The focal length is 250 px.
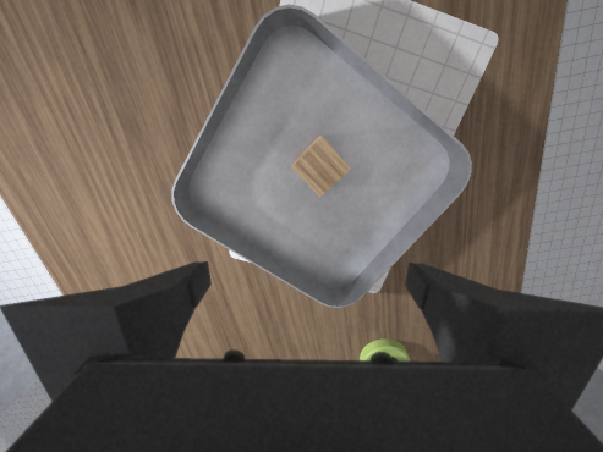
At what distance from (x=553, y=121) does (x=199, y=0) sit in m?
1.333

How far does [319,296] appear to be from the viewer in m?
0.390

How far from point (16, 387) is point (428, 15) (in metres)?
2.153

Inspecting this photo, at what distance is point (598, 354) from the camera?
62mm

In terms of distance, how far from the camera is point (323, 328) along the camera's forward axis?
45.8cm

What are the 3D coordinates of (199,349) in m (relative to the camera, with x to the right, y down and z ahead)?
(-0.194, 0.241, 0.481)

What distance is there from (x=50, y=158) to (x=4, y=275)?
1522mm

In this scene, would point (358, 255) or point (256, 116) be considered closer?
point (256, 116)

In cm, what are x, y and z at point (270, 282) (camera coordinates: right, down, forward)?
(-5.1, 9.8, 42.4)

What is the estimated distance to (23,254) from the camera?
1237 mm

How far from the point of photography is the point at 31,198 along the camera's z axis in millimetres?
377

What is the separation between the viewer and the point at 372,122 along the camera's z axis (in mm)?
329

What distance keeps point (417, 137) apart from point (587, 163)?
127.8cm

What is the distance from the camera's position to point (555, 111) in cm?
97.5

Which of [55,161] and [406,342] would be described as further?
[406,342]

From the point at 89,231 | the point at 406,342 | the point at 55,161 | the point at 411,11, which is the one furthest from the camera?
the point at 406,342

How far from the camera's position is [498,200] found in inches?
14.49
